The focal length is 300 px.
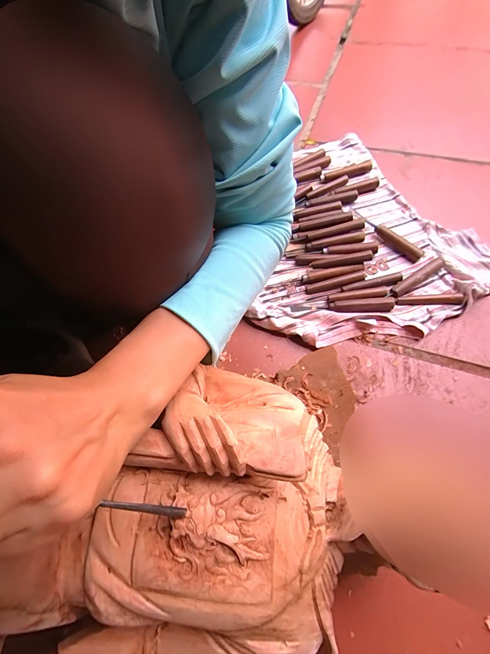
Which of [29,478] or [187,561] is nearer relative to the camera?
[29,478]

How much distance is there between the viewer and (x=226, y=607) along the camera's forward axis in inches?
7.13

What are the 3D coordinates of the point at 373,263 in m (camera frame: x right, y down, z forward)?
(0.247, -0.121, 0.567)

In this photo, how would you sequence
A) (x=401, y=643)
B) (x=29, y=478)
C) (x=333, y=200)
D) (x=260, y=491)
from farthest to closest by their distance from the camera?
(x=333, y=200) → (x=401, y=643) → (x=260, y=491) → (x=29, y=478)

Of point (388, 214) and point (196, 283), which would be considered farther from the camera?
point (388, 214)

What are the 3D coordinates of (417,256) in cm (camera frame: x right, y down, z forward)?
(32.2, -13.1, 55.1)

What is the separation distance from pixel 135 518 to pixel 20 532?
9.5 centimetres

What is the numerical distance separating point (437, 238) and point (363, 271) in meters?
0.181

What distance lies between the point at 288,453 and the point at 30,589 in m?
0.181

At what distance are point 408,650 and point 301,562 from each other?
289 mm

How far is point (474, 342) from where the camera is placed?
0.499 m

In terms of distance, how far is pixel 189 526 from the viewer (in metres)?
0.180

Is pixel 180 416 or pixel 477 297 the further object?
pixel 477 297

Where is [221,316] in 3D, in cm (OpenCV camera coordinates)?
(-1.7, -0.7, 21.4)

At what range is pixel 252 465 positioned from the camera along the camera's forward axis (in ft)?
0.594

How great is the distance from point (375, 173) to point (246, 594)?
31.12 inches

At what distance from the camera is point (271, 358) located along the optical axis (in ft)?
1.631

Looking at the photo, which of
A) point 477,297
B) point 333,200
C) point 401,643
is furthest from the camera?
point 333,200

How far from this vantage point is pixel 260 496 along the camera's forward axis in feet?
0.676

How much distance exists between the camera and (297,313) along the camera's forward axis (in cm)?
52.2

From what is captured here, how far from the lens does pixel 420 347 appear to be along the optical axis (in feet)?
1.623

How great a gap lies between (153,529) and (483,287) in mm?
586

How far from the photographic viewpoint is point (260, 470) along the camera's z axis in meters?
0.180
